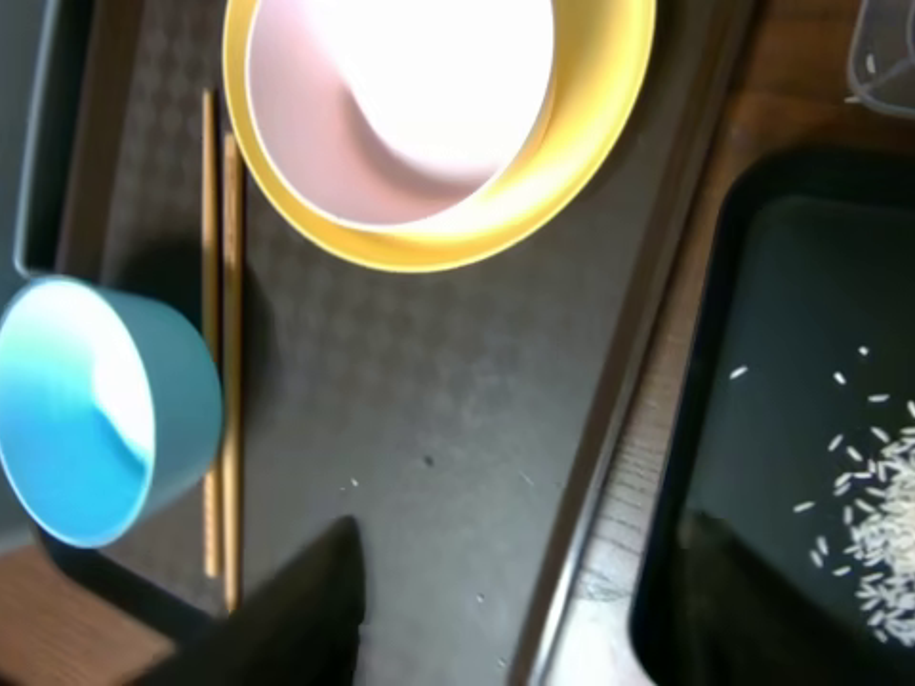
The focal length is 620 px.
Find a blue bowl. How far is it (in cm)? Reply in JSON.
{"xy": [105, 391], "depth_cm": 33.0}
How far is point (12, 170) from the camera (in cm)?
29.1
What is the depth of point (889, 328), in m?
0.213
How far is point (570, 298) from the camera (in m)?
0.248
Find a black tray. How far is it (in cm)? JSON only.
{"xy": [858, 235], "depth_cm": 21.4}
